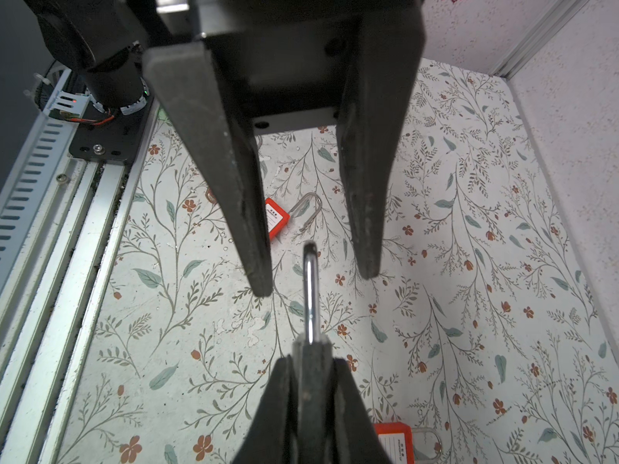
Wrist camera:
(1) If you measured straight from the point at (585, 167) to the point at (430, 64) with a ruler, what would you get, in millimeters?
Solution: Looks like 355 millimeters.
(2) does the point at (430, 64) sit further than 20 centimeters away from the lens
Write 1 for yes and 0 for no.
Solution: 1
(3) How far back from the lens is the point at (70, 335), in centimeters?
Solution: Looks like 26.8 centimeters.
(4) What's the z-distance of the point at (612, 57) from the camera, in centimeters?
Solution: It's 45.2 centimeters away.
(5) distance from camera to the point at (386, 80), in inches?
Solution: It's about 3.1 inches away.
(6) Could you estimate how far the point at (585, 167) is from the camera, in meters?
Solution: Looks like 0.486 meters.
